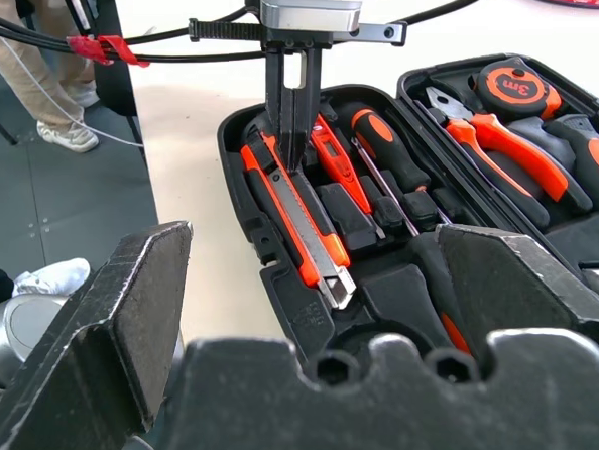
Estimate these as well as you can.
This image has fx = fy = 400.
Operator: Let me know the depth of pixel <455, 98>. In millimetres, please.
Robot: 314 mm
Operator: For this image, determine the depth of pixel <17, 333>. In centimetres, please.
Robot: 34.6 cm
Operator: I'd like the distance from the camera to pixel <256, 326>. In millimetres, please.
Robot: 212 mm
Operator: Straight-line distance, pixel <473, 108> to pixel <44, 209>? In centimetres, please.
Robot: 132.4 cm
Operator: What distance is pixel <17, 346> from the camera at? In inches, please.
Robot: 13.3 in
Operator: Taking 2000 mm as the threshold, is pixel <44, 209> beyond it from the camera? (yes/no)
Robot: no
